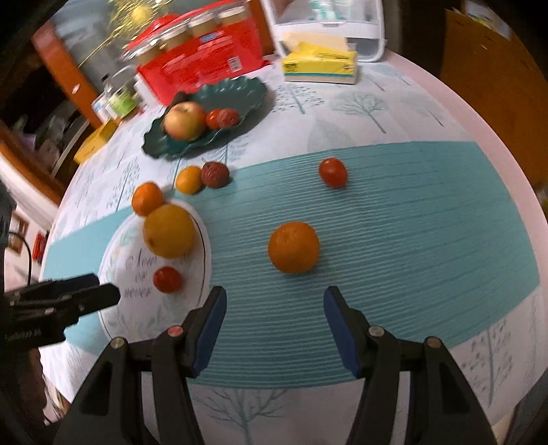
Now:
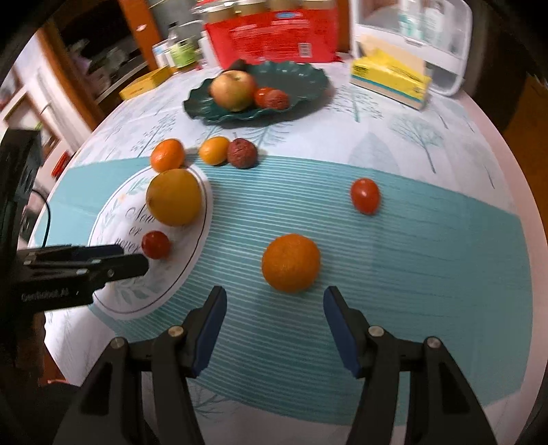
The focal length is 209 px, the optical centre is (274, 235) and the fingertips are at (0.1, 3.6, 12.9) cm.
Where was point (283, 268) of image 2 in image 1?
[290, 252]
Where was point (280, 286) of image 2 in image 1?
[293, 269]
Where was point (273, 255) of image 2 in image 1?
[278, 245]
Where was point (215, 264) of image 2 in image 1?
[228, 276]
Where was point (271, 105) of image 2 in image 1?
[225, 124]
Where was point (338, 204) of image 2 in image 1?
[313, 188]
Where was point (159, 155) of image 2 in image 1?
[140, 200]
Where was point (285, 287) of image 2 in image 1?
[298, 267]
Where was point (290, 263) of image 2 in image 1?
[296, 245]
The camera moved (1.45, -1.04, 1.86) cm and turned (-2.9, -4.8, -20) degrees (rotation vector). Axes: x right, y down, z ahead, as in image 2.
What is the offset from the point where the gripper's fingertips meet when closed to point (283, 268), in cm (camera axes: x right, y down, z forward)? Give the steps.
In image 1: (290, 252)
Lens distortion: small
Corrected for the turn = (290, 252) rotated by (2.9, 4.8, 20) degrees = (302, 249)
Shift in x = 302 - 283 = 19 px
Pixels from centre = 302 - 274 = 28 px
Depth = (focal length * move right - pixels from centre * move ahead) / shift = (209 * 1.45 - 28 * 1.86) / 19 = (303.05 - 52.08) / 19 = 250.97 / 19 = 13.2 cm
Right of the camera = (x - centre x) * depth / focal length = (283 - 274) * 13.2 / 209 = 0.6 cm
Down from the camera = (y - centre y) * depth / focal length = (268 - 235) * 13.2 / 209 = 2.1 cm
From the fingertips = (right, down, depth) - fingertips = (0.6, 2.1, 13.2) - (0.1, 3.6, 12.9) = (0.5, -1.5, 0.3) cm
Would the fingertips close on that exact spot? maybe
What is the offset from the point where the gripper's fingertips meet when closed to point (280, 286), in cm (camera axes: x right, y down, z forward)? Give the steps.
In image 1: (293, 269)
Lens distortion: small
Corrected for the turn = (293, 269) rotated by (2.9, 4.8, 20) degrees = (299, 266)
Shift in y = 266 - 286 = -20 px
Pixels from centre = 266 - 235 = 31 px
Depth = (focal length * move down - pixels from centre * move ahead) / shift = (209 * (-1.04) - 31 * 1.86) / (-20) = (-217.36 - 57.66) / (-20) = -275.02 / (-20) = 13.8 cm
Right of the camera = (x - centre x) * depth / focal length = (280 - 274) * 13.8 / 209 = 0.4 cm
Down from the camera = (y - centre y) * depth / focal length = (286 - 235) * 13.8 / 209 = 3.4 cm
From the fingertips = (right, down, depth) - fingertips = (0.4, 3.4, 13.8) - (0.1, 3.6, 12.9) = (0.3, -0.2, 0.9) cm
Would the fingertips close on that exact spot? maybe
